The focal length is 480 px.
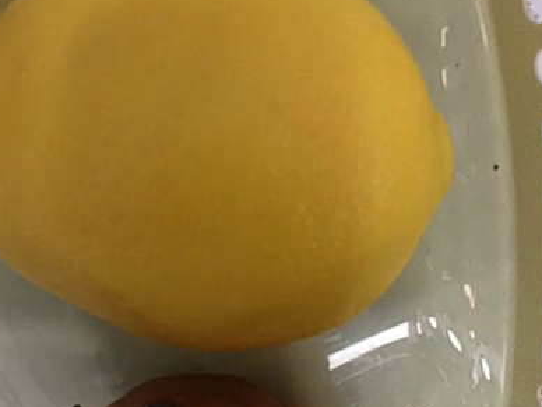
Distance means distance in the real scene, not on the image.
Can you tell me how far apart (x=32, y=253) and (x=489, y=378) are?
0.132 meters

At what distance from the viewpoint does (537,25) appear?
0.091 m

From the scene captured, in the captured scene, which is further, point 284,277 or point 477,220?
point 477,220

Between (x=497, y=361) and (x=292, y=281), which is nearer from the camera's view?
(x=292, y=281)

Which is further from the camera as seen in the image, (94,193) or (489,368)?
(489,368)

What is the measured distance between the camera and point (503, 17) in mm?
102

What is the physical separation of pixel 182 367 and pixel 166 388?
0.061 ft

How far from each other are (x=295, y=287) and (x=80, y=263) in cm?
2.9

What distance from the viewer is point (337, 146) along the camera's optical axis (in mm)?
58

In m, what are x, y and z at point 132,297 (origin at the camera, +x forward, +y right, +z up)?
(0.060, -0.018, -0.012)

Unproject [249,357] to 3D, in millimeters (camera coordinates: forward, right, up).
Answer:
(121, -5, -40)

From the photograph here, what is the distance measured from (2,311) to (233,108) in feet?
0.319

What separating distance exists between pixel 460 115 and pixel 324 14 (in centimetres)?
6.9

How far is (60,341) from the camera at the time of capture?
4.52 inches

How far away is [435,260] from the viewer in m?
0.120

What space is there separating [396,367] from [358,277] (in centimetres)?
7.3

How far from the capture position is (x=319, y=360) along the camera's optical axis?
12.3 centimetres

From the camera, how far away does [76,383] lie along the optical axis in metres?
0.118

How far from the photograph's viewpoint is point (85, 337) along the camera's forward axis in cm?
11.5

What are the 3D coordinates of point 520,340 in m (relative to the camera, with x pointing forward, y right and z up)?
(0.124, 0.074, -0.040)

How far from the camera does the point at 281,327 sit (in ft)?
0.216
